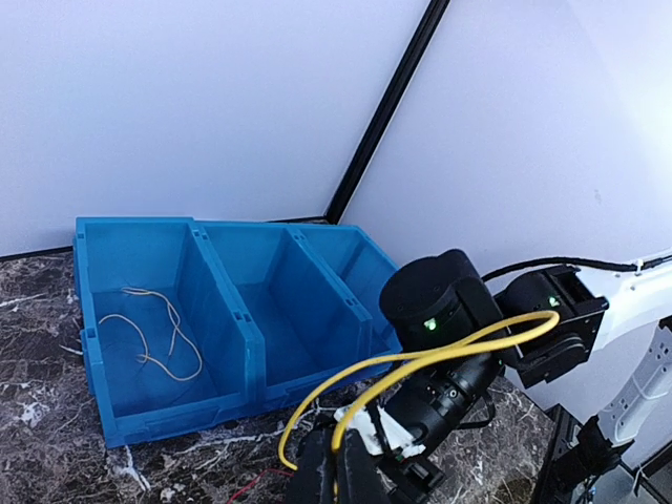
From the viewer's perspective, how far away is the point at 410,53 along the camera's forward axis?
2.404ft

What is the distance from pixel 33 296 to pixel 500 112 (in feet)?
2.84

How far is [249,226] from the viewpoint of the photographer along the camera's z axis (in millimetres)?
493

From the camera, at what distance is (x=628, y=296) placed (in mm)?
216

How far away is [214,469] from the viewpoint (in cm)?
30.5

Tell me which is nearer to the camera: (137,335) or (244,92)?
(137,335)

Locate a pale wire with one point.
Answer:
(175, 328)

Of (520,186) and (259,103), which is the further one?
(520,186)

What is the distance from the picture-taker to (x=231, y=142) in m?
0.59

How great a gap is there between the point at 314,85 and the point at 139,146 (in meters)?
0.34

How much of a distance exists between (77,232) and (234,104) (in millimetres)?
333

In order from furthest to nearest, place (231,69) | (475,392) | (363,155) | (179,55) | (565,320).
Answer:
1. (363,155)
2. (231,69)
3. (179,55)
4. (475,392)
5. (565,320)

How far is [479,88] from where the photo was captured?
0.67 m

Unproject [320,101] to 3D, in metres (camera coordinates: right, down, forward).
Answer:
(-0.013, -0.302, 0.672)

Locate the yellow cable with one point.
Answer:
[462, 344]

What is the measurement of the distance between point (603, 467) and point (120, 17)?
90.7 centimetres

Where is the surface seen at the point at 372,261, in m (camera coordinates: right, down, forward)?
(0.076, 0.014, 0.607)

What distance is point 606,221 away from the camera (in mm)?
543

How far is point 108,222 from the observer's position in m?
0.36
